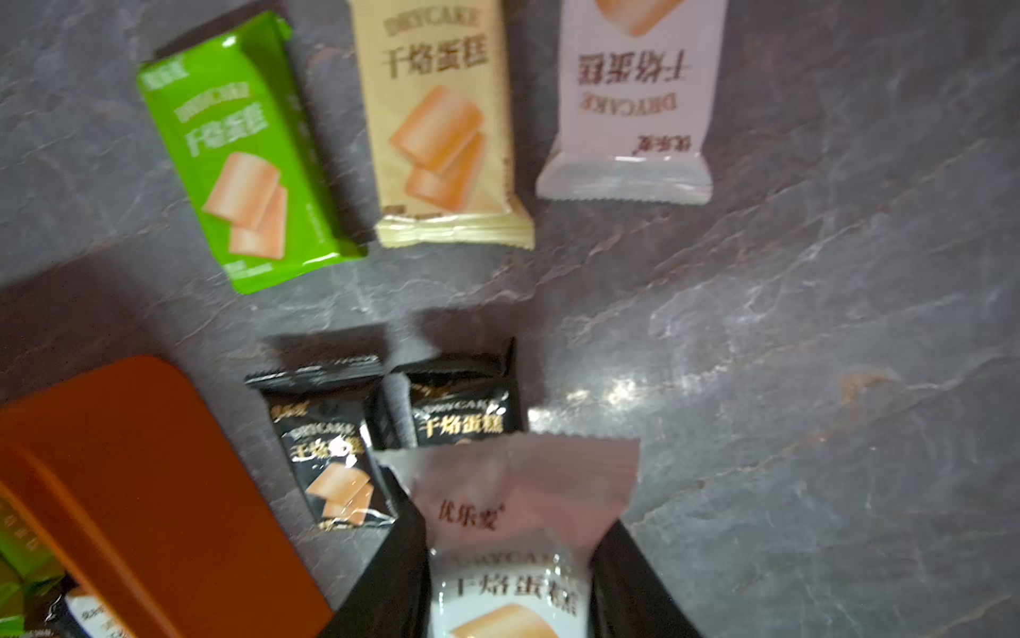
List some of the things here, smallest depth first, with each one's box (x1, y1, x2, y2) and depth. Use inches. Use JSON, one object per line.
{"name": "yellow snack packet", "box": [349, 0, 534, 248], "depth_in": 4.1}
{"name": "green snack packet", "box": [138, 12, 364, 293], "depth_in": 4.4}
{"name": "orange plastic box", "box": [0, 357, 331, 638], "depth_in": 5.1}
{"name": "black snack packet", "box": [394, 340, 526, 446], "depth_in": 5.1}
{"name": "black snack packet", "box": [245, 355, 394, 530], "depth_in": 5.6}

